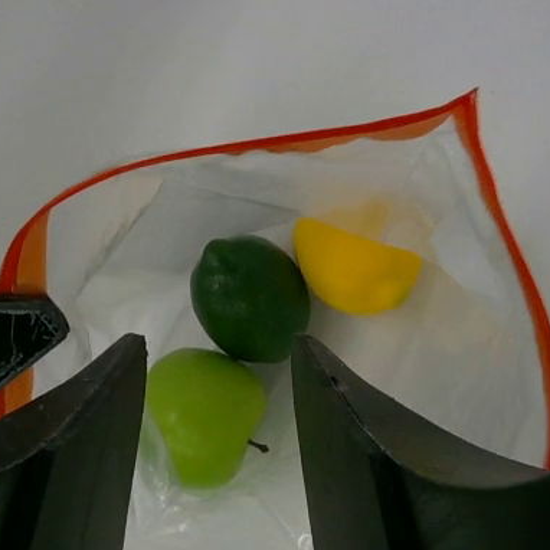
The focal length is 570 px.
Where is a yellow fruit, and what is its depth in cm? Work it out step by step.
Pixel: (357, 274)
Endpoints: (295, 254), (408, 292)
Size in the image = √((408 - 295)² + (292 - 254)²) = 119 px
Actual size ≈ 6.6 cm
Distance from the camera = focal length × actual size / size in the image = 570 × 6.6 / 119 = 31.6 cm
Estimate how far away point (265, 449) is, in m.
0.338
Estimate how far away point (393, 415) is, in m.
0.092
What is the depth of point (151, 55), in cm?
46.6
